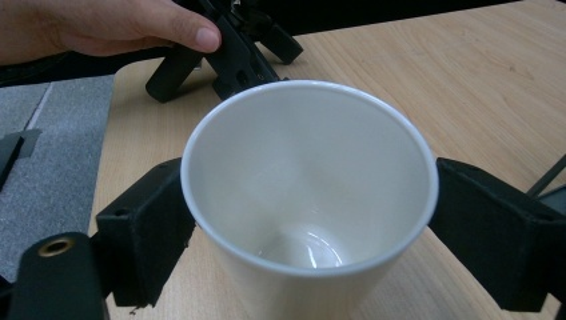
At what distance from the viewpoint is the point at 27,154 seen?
1.090 m

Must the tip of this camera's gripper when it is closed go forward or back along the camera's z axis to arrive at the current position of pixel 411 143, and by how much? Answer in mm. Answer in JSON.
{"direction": "back", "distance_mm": 27}

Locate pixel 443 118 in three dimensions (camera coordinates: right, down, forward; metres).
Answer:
(0.139, -0.036, 0.249)

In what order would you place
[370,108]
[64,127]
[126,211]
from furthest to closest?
[64,127], [370,108], [126,211]

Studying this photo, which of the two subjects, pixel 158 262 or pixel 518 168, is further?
pixel 518 168

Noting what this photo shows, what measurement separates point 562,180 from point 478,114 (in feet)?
0.257

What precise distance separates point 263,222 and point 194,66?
17.3 cm

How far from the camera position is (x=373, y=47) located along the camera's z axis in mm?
333

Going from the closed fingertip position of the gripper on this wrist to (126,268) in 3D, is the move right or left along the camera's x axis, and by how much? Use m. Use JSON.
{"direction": "left", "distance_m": 0.044}

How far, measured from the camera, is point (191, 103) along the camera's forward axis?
27.2 centimetres

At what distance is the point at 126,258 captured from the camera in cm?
6.5

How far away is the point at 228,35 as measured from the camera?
0.645 ft

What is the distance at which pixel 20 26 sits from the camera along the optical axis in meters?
0.185

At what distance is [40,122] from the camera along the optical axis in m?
1.213

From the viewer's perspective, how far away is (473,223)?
0.076 meters

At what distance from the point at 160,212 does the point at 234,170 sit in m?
0.036

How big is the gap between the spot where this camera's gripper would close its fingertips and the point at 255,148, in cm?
2.2

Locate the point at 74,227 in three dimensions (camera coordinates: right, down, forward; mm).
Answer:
(-638, 207, 881)

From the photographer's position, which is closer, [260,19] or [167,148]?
[167,148]

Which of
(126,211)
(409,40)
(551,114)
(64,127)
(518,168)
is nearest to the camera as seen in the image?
(126,211)

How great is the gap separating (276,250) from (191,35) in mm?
145

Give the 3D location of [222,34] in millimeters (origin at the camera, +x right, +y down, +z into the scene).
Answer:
(-41, -86, 198)

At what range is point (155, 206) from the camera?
0.071 m

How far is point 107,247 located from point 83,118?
4.699ft

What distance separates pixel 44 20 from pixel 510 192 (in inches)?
10.15

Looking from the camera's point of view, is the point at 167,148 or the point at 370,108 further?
the point at 167,148

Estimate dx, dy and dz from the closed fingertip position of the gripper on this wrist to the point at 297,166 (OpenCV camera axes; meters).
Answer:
(-0.003, -0.004, 0.014)
